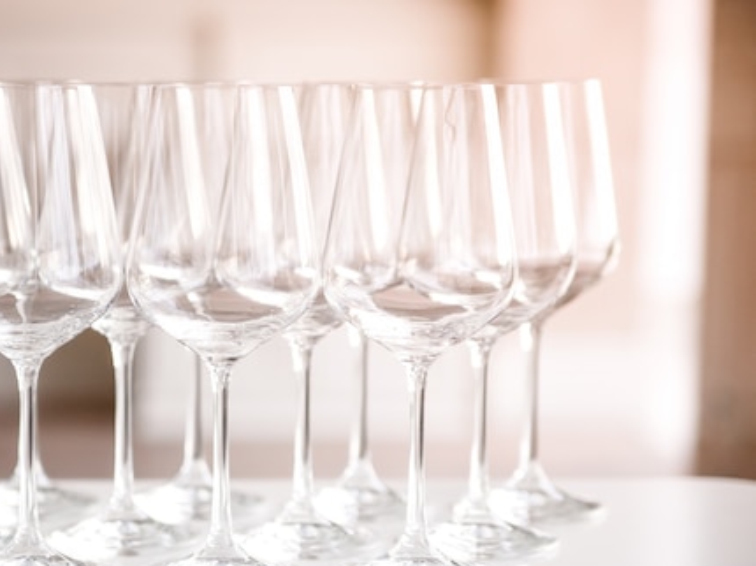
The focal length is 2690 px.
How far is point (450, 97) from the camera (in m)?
1.147
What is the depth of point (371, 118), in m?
1.161
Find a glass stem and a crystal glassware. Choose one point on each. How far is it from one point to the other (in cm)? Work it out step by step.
Glass stem: at (220, 463), depth ≈ 115.8 cm
Crystal glassware: at (25, 276), depth ≈ 115.2 cm
Gap across the image ≈ 11.6 cm
Depth gap = 115.8 - 115.2 = 0.6 cm
Straight-line distance = √(gap across the image² + depth gap²) = √(11.6² + 0.6²) = 11.6 cm
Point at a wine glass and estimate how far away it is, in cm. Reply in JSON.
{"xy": [222, 276], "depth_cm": 115.3}
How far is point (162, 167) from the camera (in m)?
1.180
